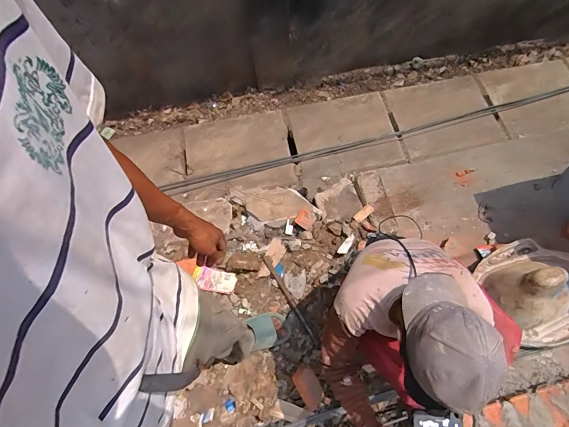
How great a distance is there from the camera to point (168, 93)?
6.661 feet

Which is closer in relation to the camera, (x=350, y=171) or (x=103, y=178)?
(x=103, y=178)

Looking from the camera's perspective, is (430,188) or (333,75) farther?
(333,75)

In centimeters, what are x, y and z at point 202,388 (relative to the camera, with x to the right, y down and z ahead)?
(-30.2, 65.1, 127.8)

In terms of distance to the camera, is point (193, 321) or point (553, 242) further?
point (553, 242)

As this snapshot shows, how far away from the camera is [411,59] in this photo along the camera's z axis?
6.863ft

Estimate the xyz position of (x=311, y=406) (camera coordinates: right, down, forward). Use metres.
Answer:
(0.107, 0.740, 1.292)

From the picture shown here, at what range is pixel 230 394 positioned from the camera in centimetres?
128.1

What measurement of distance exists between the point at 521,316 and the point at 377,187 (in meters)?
0.78

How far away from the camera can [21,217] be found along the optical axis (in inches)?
8.71

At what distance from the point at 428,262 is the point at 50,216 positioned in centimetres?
82.5

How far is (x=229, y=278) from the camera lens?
1454 mm

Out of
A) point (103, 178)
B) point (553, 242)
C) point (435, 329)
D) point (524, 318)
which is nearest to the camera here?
point (103, 178)

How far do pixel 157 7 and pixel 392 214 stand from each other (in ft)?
4.62

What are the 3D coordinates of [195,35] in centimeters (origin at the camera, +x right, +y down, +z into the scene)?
(-44.0, -88.8, 175.4)

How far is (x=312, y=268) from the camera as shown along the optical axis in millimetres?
1449

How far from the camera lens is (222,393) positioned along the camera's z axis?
50.32 inches

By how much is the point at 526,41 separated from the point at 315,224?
1.82 metres

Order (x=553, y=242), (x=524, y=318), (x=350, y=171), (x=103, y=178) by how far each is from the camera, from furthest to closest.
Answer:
(x=350, y=171) → (x=553, y=242) → (x=524, y=318) → (x=103, y=178)

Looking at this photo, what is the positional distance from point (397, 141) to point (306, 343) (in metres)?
1.20

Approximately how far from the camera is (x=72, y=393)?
0.29 metres

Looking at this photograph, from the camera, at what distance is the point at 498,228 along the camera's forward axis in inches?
57.63

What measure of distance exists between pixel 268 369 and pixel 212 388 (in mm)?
216
